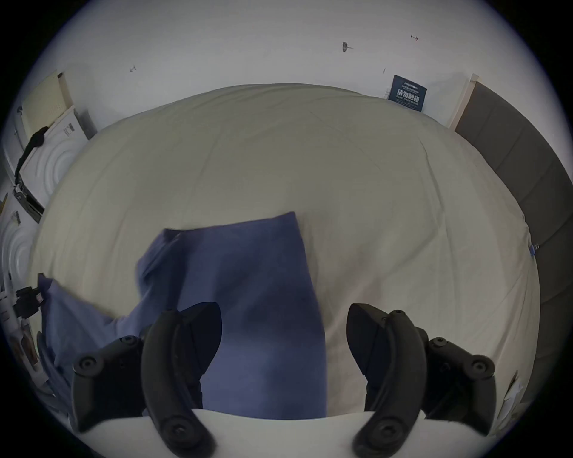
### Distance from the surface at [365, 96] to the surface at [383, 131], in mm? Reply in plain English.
The distance of the surface at [383, 131] from the surface at [365, 96] is about 325 mm.

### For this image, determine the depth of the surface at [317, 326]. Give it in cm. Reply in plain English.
Relative to the camera, the surface at [317, 326] sits at a depth of 11.3 cm.

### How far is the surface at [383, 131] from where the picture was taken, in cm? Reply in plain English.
The surface at [383, 131] sits 27.3 cm from the camera.

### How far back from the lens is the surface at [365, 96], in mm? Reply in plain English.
The depth of the surface at [365, 96] is 435 mm.

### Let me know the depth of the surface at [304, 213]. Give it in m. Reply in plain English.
The surface at [304, 213] is at a depth of 0.166 m.

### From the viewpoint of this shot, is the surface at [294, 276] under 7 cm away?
Nope.

